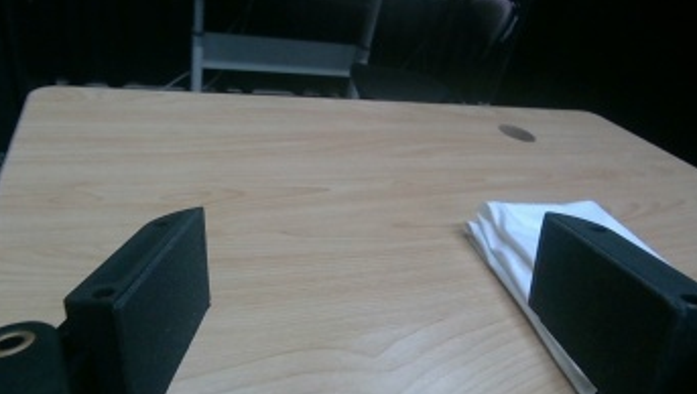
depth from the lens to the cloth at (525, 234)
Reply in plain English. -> Relative to the camera, the cloth at (525, 234) sits at a depth of 13.1 inches.
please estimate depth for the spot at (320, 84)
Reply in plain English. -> The range from the camera to the spot at (320, 84) is 81.1 inches.
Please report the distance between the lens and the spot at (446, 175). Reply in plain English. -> The distance between the lens and the spot at (446, 175) is 17.4 inches.
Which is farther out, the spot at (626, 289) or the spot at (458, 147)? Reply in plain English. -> Between the spot at (626, 289) and the spot at (458, 147), the one lying at greater depth is the spot at (458, 147).
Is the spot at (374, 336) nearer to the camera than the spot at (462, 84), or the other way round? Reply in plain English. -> Between the spot at (374, 336) and the spot at (462, 84), the nearer to the camera turns out to be the spot at (374, 336).
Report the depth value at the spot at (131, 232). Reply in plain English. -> The spot at (131, 232) has a depth from the camera of 10.9 inches.
